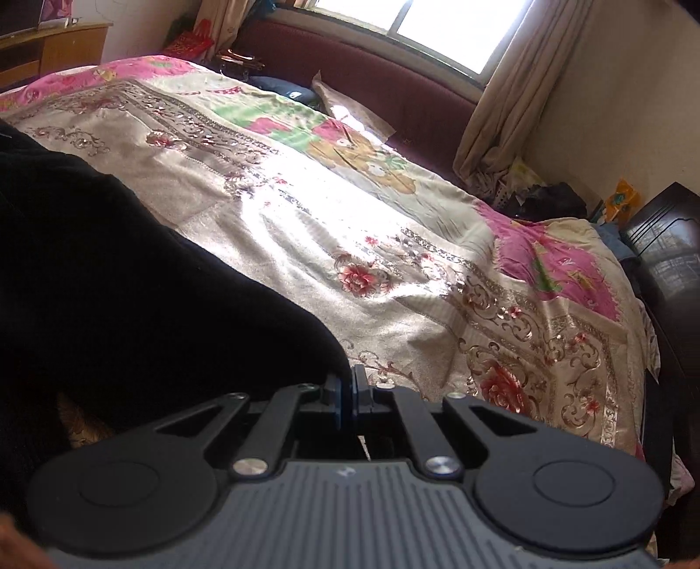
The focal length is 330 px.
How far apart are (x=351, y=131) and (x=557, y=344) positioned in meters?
0.778

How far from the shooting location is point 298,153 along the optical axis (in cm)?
62.5

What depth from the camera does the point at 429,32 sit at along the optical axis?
1.525 meters

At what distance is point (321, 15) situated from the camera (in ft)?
4.891

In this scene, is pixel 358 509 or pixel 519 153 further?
pixel 519 153

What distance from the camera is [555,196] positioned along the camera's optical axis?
43.28 inches

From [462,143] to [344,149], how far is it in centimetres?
116.3

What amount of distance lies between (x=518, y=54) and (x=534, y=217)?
1050 millimetres

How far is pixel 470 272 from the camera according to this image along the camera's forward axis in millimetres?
529

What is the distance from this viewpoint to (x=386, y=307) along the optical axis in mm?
415

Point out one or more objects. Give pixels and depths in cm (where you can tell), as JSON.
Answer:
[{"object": "floral bedspread", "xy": [394, 263], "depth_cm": 48.2}, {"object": "pink quilt", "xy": [565, 267], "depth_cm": 59.7}, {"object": "black pants", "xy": [131, 280]}, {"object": "beige curtain", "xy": [508, 110], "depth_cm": 146.0}, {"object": "dark wooden headboard", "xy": [661, 245]}]

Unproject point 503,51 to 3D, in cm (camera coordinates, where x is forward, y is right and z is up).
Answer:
(142.6, 97.0, 150.2)

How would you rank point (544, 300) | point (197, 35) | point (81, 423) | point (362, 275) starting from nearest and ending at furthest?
point (81, 423) → point (362, 275) → point (544, 300) → point (197, 35)

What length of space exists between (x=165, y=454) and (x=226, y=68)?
1990 millimetres

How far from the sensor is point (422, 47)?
157.2 cm

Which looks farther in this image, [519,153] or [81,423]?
[519,153]

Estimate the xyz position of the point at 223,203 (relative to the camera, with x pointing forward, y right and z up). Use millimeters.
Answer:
(410, -168, 123)

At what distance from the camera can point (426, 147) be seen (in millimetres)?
1699
